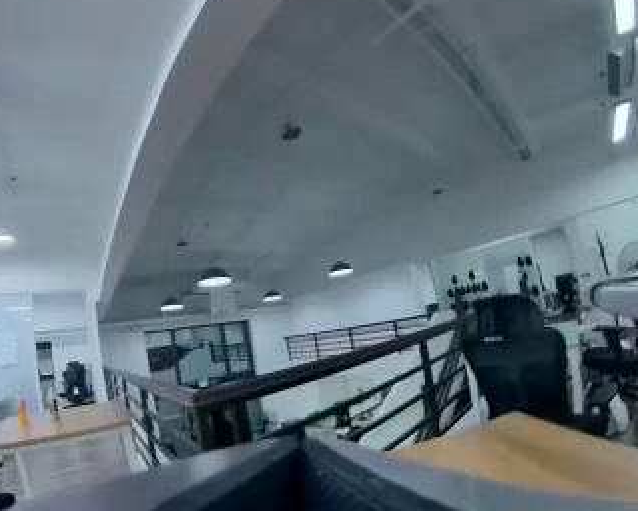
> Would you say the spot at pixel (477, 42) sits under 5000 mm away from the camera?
Yes
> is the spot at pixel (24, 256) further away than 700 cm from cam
No
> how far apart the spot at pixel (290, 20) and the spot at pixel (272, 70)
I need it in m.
Approximately 0.551 m
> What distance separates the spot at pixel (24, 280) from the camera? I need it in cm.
Approximately 343.4 cm
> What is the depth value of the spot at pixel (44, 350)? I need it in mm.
Approximately 3793 mm
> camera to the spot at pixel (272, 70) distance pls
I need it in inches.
Approximately 106.5 in
